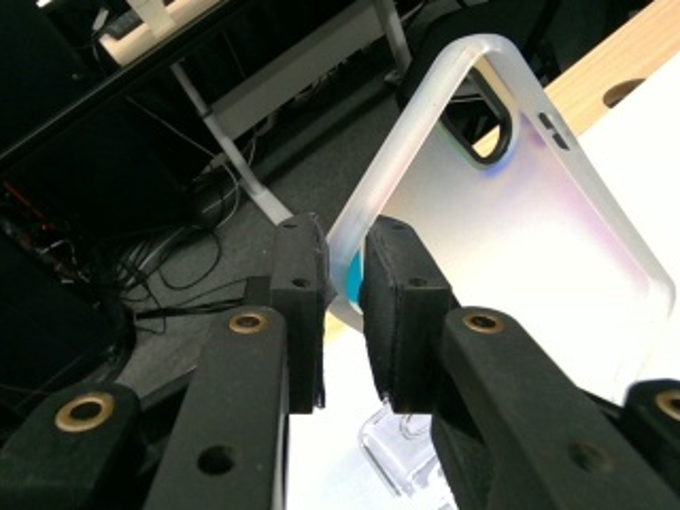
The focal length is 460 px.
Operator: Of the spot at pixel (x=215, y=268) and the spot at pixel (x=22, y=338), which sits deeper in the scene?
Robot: The spot at pixel (x=215, y=268).
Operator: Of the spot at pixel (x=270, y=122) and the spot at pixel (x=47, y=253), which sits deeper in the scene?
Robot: The spot at pixel (x=270, y=122).
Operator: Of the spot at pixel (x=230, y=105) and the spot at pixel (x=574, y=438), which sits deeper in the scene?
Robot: The spot at pixel (x=230, y=105).
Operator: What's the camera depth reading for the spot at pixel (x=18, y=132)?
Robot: Approx. 1.35 m.
